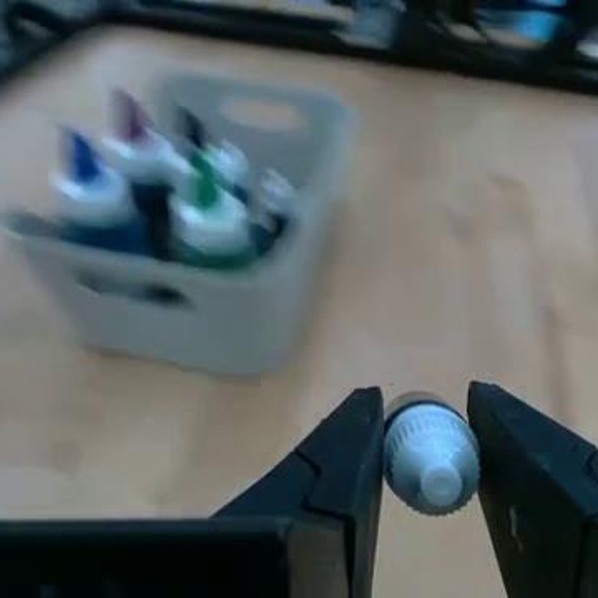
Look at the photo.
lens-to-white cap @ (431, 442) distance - 3.3 inches
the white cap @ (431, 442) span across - 0.6 inches
